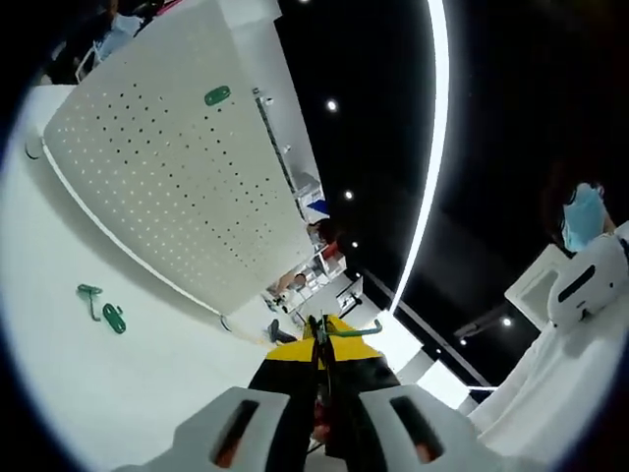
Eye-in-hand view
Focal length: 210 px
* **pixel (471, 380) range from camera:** 11 feet
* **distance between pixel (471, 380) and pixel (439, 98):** 20 feet
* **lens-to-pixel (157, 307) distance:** 1 foot
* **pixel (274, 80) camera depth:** 7 feet
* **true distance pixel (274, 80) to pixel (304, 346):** 10 feet
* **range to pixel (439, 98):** 4 feet
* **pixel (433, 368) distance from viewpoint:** 14 feet
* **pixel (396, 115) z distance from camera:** 7 feet
